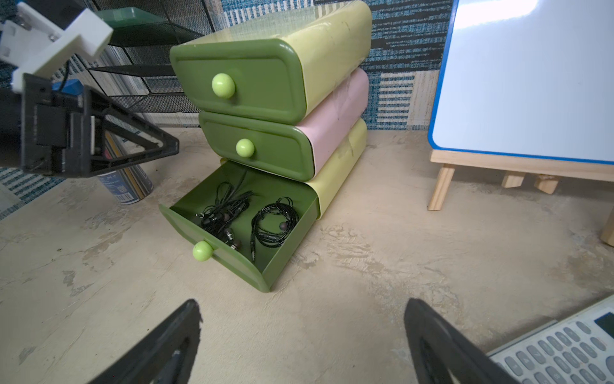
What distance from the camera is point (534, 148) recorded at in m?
0.243

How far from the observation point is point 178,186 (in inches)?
18.41

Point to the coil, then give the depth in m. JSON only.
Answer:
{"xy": [273, 223], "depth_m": 0.345}

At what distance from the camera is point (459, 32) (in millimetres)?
243

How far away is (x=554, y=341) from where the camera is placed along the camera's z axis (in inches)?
7.36

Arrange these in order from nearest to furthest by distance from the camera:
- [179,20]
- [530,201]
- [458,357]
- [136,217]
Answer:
[458,357]
[530,201]
[136,217]
[179,20]

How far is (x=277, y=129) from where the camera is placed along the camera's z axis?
0.252 metres

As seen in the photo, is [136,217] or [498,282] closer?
[498,282]

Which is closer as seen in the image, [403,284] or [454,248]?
[403,284]

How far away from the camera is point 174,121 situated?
730 millimetres

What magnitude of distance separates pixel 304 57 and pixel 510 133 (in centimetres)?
24.9

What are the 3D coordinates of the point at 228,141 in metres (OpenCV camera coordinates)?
(-0.113, -0.069, 0.324)

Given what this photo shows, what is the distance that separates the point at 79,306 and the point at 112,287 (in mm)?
40

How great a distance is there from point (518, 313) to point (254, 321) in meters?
0.275

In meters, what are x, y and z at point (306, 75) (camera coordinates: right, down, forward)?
(0.003, -0.100, 0.201)

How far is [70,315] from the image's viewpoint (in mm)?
283

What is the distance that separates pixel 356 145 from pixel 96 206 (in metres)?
0.546

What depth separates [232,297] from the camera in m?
0.270
